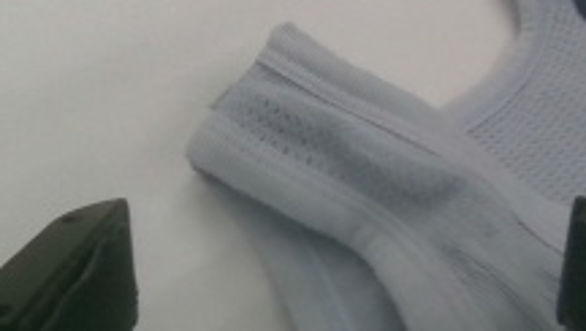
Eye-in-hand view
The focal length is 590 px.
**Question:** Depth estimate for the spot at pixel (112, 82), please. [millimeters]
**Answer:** 189 millimeters

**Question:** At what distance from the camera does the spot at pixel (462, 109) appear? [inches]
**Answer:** 7.7 inches

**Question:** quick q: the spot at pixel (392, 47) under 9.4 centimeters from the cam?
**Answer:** no

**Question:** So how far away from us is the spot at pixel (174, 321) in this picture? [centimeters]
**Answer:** 15.0 centimeters

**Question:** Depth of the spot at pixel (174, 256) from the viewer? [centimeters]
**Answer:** 15.9 centimeters

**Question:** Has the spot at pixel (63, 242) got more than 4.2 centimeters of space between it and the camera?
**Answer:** yes

